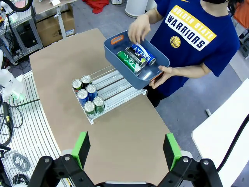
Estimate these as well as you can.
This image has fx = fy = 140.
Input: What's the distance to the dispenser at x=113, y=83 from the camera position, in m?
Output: Approximately 0.861 m.
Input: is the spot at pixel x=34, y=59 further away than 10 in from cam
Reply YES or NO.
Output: YES
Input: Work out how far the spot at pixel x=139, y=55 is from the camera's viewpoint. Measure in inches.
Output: It's 25.1 in away.
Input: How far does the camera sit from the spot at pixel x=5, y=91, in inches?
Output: It's roughly 29.2 in from the lens.
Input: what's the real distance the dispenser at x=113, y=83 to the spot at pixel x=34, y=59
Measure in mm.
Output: 621 mm or so.
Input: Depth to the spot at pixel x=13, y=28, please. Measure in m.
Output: 1.220 m.
